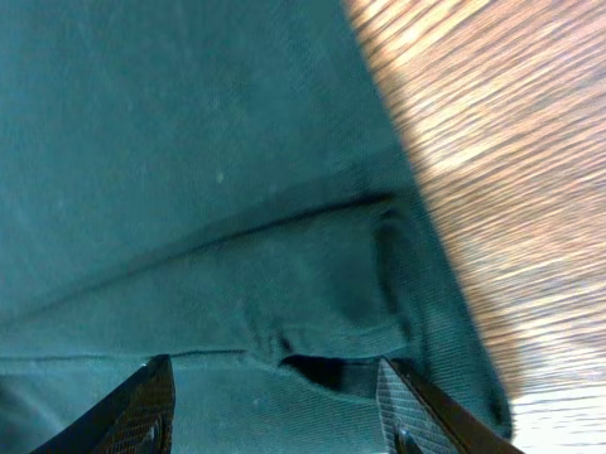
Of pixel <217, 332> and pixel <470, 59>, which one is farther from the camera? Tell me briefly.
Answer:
It's pixel <217, 332>.
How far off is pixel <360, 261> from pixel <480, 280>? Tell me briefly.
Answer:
I get 3.4cm.
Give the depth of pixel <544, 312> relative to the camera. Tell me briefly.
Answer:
It's 11.0cm away.
